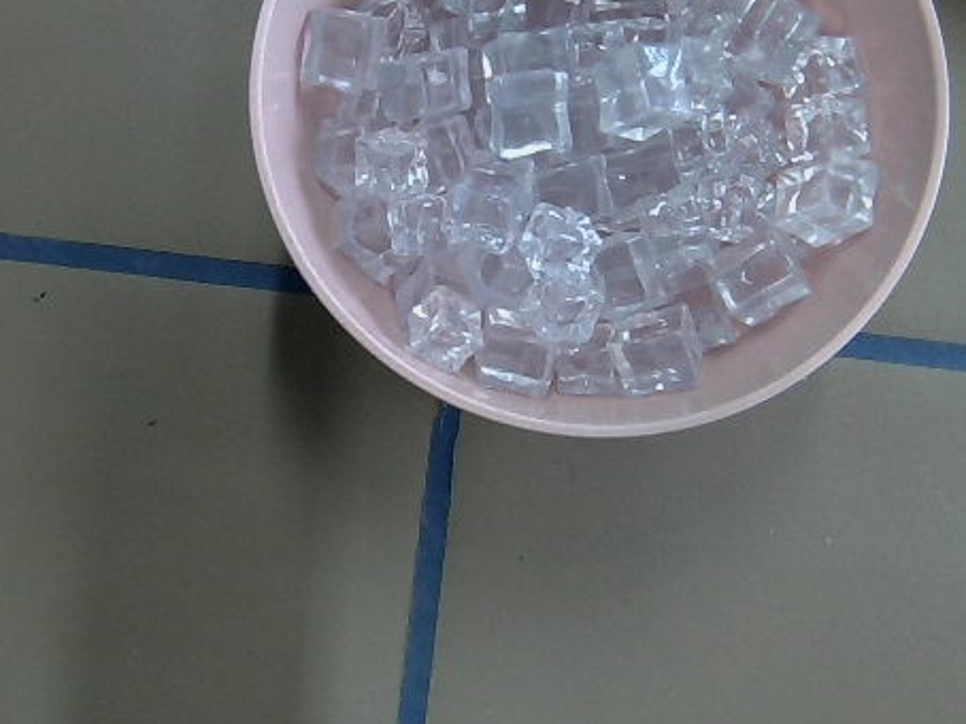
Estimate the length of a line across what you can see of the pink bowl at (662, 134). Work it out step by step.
Actual size ≈ 20.3 cm
Edge pixels: (254, 134), (945, 134)
Apparent size = 945 − 254 = 691 px
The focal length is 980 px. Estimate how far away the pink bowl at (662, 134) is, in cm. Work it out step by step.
Depth = focal length × actual size ÷ apparent size = 980 × 20.3 ÷ 691 = 28.8 cm
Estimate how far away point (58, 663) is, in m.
0.362
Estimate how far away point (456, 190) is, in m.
0.315
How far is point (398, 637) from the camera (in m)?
0.362
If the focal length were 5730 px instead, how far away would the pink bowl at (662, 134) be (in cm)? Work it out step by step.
Depth = focal length × actual size ÷ apparent size = 5730 × 20.3 ÷ 691 = 168.3 cm
